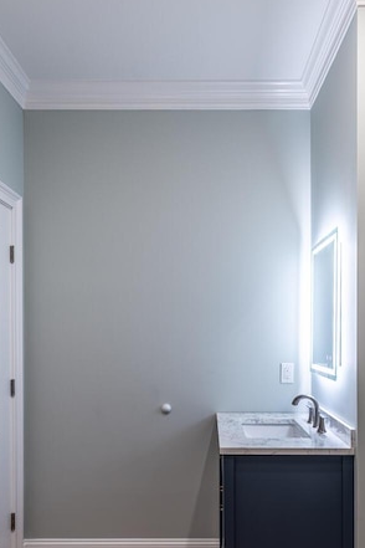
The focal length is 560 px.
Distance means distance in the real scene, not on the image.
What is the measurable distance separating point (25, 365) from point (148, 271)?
0.86 m

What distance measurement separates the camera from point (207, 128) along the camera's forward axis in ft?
10.6

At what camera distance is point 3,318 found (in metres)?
2.90

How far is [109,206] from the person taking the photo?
320 centimetres

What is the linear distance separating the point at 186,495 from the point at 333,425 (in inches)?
41.0

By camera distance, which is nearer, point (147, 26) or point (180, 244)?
point (147, 26)

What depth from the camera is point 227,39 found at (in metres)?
2.74

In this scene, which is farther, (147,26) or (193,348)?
(193,348)

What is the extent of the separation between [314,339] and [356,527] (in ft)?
3.62

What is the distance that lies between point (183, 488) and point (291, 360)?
93cm

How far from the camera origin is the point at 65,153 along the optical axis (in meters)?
3.24

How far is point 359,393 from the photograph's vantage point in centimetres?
212

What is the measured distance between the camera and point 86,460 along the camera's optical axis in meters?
3.09

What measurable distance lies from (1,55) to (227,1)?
3.74 ft

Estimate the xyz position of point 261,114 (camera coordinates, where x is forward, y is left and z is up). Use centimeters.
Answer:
(324, -45, 88)

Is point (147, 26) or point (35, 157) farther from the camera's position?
point (35, 157)

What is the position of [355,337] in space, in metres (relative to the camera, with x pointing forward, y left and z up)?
(2.14, -0.67, -0.25)

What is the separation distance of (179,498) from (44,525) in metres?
0.76

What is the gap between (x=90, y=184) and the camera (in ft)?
10.5

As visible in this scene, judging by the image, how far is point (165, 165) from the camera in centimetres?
322

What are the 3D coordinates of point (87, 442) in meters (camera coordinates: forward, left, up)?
(3.09, 0.53, -0.95)
